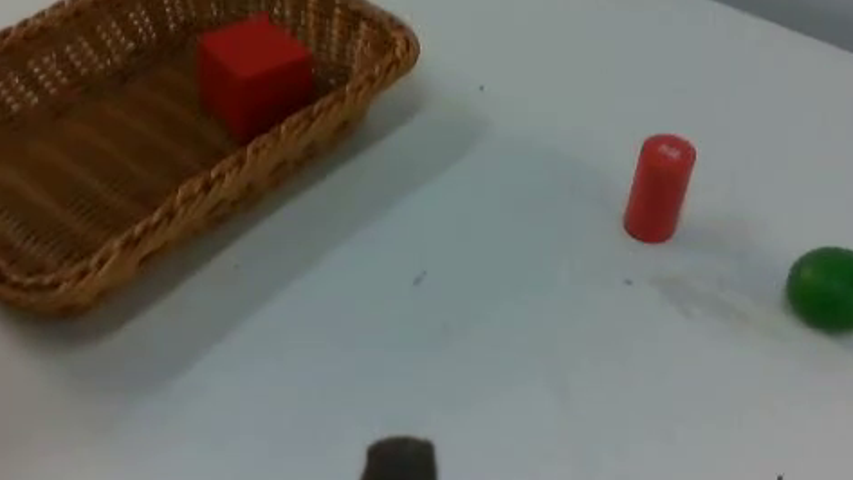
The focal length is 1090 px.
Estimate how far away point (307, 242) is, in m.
0.614
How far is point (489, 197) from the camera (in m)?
0.644
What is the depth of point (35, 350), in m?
0.555
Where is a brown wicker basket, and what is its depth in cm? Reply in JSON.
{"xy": [53, 152], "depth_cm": 64.2}
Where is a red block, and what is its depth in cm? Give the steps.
Pixel: (253, 65)
Endpoints: (204, 102), (298, 41)
Span in the image = √((298 − 204)² + (102 − 41)²) = 112 px
Physical span ≈ 6.8 cm
Depth = focal length × physical span / span in the image = 1090 × 6.8 / 112 = 66.2 cm
